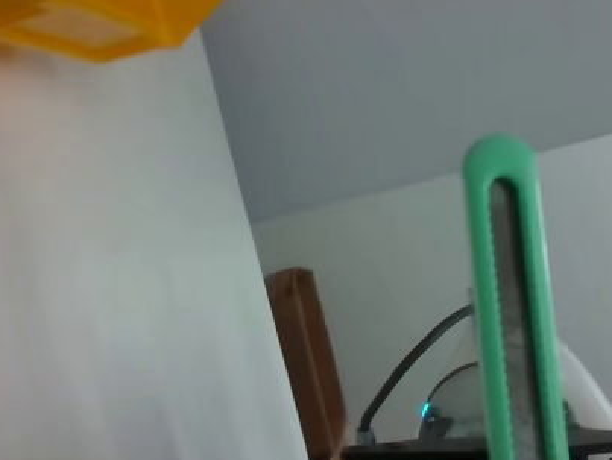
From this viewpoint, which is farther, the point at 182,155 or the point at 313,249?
the point at 313,249

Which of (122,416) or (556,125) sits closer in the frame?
(122,416)

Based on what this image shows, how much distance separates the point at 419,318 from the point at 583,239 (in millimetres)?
533

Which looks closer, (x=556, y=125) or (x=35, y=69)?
(x=35, y=69)

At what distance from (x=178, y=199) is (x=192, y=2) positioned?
7.45 inches

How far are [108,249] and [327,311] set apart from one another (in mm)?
2366

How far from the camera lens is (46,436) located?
1.135 feet

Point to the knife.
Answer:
[504,342]

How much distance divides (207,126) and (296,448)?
259 millimetres

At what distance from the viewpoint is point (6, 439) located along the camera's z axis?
31.9 cm

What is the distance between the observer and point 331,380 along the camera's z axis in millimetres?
2747

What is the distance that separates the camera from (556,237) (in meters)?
2.521

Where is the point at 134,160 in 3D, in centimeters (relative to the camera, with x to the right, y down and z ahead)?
(-9.6, -3.9, 51.4)

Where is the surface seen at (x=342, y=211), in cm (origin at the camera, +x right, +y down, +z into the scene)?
(10.6, -5.3, 271.0)

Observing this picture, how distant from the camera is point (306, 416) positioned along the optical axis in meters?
2.426

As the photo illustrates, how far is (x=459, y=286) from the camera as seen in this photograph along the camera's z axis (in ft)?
8.956

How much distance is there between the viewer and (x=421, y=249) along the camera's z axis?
2717mm

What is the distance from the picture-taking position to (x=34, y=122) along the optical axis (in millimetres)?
399
